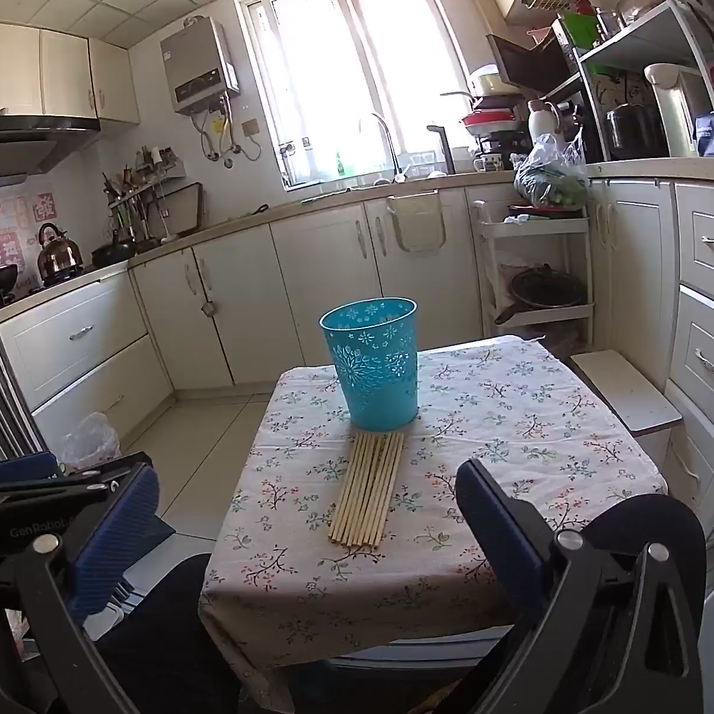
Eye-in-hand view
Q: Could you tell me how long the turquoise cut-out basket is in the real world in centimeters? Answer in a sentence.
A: In the real world, the longest dimension of the turquoise cut-out basket is about 19.4 centimetres.
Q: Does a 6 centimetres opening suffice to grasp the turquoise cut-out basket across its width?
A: nope
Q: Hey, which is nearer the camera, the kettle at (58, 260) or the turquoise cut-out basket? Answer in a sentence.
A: Of the turquoise cut-out basket and the kettle at (58, 260), the one nearer the lens is the turquoise cut-out basket.
